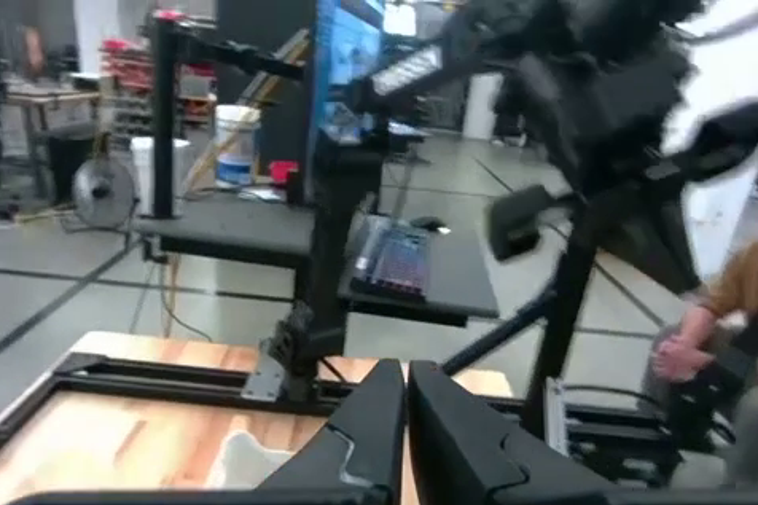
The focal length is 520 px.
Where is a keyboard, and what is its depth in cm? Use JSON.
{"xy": [390, 263], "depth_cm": 113.7}
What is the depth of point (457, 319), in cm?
104.9
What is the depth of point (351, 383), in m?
0.84
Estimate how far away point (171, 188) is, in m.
1.10
